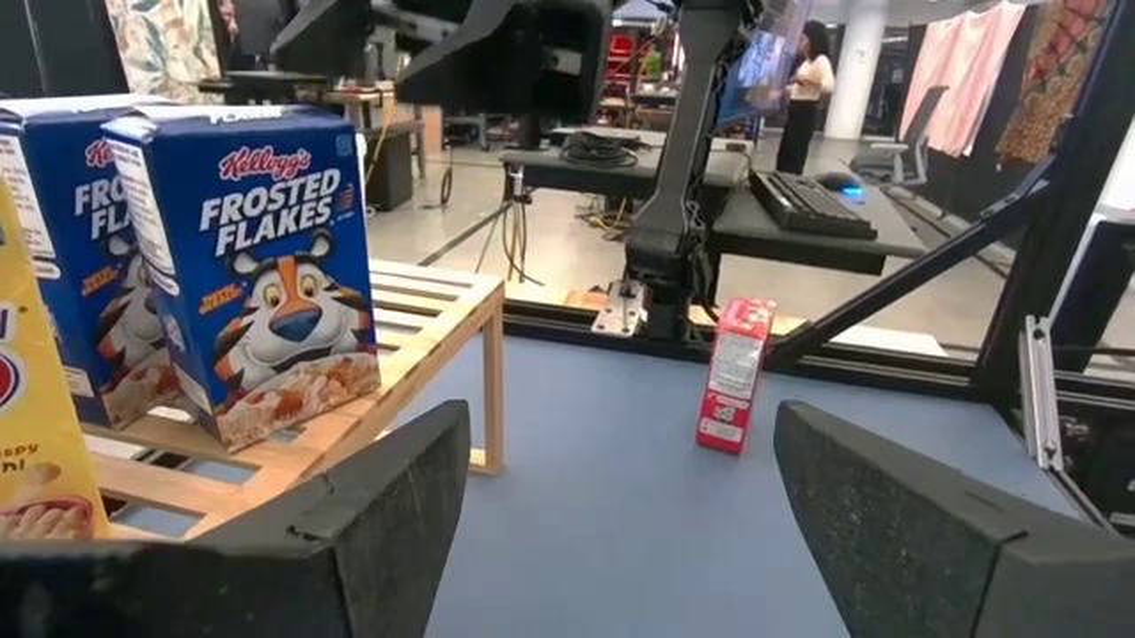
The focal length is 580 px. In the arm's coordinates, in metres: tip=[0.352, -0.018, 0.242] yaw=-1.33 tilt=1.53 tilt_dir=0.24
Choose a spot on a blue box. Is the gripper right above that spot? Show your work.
Blue box: pixel (57, 162)
Where the gripper would land: below the picture
Error right in the picture ≈ -0.188 m
Error up in the picture ≈ 0.106 m
Picture right, in the arm's axes = (cos(yaw), sin(yaw)) = (cos(-1.33), sin(-1.33)) = (0.238, -0.971)
Picture up, in the arm's axes = (-sin(yaw), cos(yaw)) = (0.971, 0.238)
Move = error right × picture right + error up × picture up = -0.188 × (0.238, -0.971) + 0.106 × (0.971, 0.238) = (0.058, 0.208) m
Target = tip + move = (0.352, -0.018) + (0.058, 0.208) = (0.410, 0.190) m
Distance to move = √(0.058² + 0.208²) = 0.216 m
Lined up (within 0.02 m)? 0.216 ≥ 0.02, so no
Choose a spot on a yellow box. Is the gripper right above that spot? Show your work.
Yellow box: pixel (48, 488)
Where the gripper would land: below the picture
Error right in the picture ≈ -0.144 m
Error up in the picture ≈ 0.027 m
Picture right, in the arm's axes = (cos(yaw), sin(yaw)) = (cos(-1.33), sin(-1.33)) = (0.238, -0.971)
Picture up, in the arm's axes = (-sin(yaw), cos(yaw)) = (0.971, 0.238)
Move = error right × picture right + error up × picture up = -0.144 × (0.238, -0.971) + 0.027 × (0.971, 0.238) = (-0.008, 0.146) m
Target = tip + move = (0.352, -0.018) + (-0.008, 0.146) = (0.344, 0.128) m
Distance to move = √((-0.008)² + 0.146²) = 0.146 m
Lined up (within 0.02 m)? 0.146 ≥ 0.02, so no
